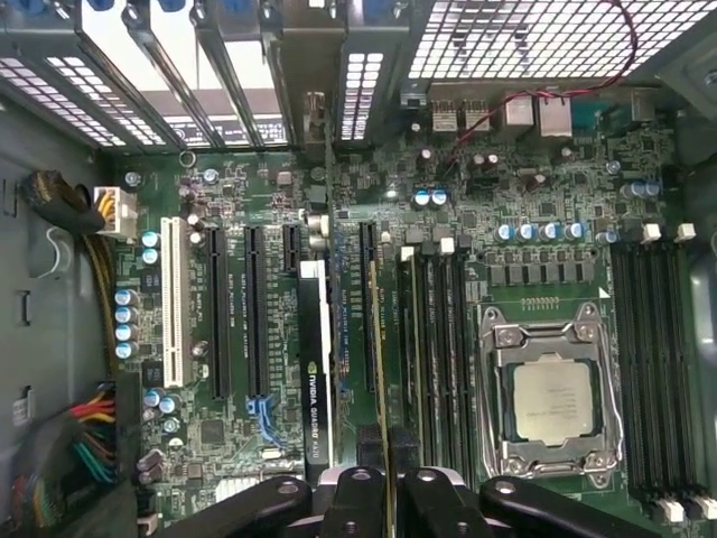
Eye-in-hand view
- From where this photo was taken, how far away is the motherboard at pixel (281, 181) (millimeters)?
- 243 millimeters.
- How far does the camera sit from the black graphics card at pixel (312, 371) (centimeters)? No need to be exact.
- 17 centimeters.
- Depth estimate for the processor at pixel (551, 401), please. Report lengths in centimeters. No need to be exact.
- 24 centimeters.
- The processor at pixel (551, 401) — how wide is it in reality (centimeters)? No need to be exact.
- 4 centimeters.
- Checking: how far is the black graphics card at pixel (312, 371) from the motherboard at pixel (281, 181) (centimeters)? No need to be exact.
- 12 centimeters.
